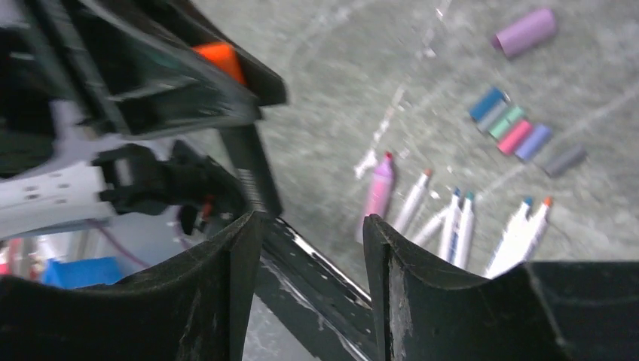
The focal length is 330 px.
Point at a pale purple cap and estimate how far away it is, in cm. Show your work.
Location: (533, 29)
Edges: (518, 20), (532, 47)
Size in pixels = √((532 - 518)² + (47 - 20)²) = 30 px
Actual size ≈ 2.6 cm
Distance = focal length × actual size / size in pixels = 330 × 2.6 / 30 = 28.6 cm
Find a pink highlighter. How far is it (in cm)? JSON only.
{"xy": [382, 182], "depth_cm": 34.1}
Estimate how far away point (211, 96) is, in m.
0.162
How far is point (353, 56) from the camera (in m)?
0.374
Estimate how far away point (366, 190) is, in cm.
36.6
